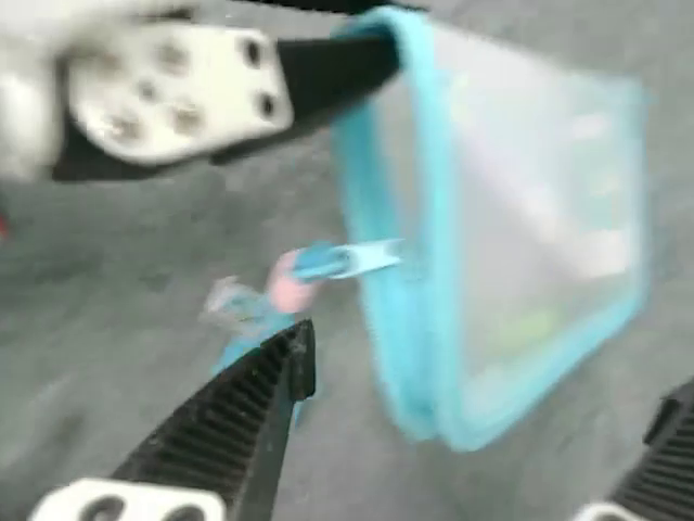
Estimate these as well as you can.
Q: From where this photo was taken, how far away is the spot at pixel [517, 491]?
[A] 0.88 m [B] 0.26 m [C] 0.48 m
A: B
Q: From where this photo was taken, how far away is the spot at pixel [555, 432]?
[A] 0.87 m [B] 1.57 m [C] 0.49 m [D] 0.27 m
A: D
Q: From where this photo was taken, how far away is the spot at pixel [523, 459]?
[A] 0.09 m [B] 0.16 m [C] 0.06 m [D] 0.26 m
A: D
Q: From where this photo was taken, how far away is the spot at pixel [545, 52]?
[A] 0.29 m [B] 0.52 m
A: A
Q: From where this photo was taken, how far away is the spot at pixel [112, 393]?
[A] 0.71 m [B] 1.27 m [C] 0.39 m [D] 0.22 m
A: D
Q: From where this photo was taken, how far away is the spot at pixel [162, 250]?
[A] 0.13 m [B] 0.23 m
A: B
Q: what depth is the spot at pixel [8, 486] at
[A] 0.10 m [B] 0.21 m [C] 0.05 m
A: B
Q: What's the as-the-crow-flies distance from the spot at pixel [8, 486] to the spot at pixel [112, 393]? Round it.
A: 0.06 m.
